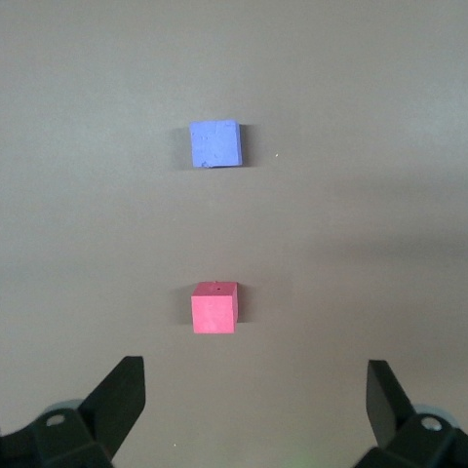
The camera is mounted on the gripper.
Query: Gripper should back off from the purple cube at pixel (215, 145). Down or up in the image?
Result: Down
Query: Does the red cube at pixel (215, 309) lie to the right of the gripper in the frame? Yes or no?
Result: No
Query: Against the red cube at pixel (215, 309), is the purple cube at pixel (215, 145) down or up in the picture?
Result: Up
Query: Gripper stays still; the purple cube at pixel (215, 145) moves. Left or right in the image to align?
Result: Right
